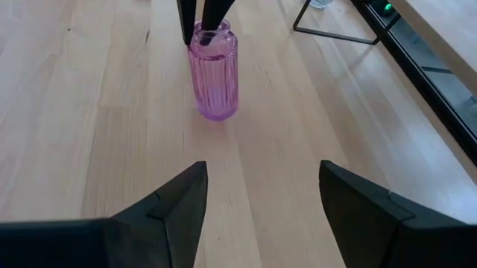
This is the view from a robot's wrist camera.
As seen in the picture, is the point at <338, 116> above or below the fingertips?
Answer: above
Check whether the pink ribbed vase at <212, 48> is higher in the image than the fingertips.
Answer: yes
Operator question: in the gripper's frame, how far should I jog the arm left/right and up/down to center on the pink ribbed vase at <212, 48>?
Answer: left by 3.1 centimeters, then up by 5.2 centimeters
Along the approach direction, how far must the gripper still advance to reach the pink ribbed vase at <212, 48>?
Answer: 11.5 centimeters
